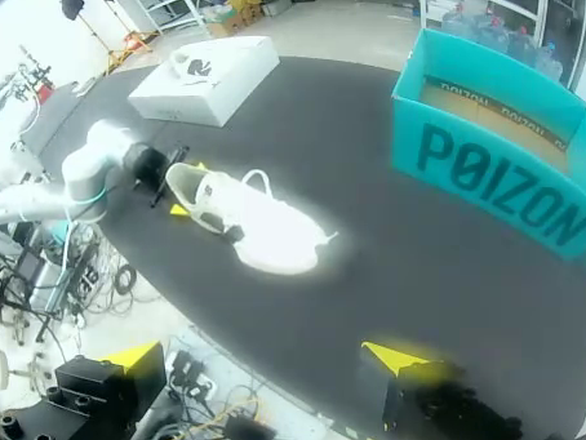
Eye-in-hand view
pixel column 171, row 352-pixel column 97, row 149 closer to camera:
pixel column 97, row 149
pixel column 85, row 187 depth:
47.4 cm
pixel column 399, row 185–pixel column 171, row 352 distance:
113.9 cm
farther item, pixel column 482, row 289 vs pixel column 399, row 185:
pixel column 399, row 185
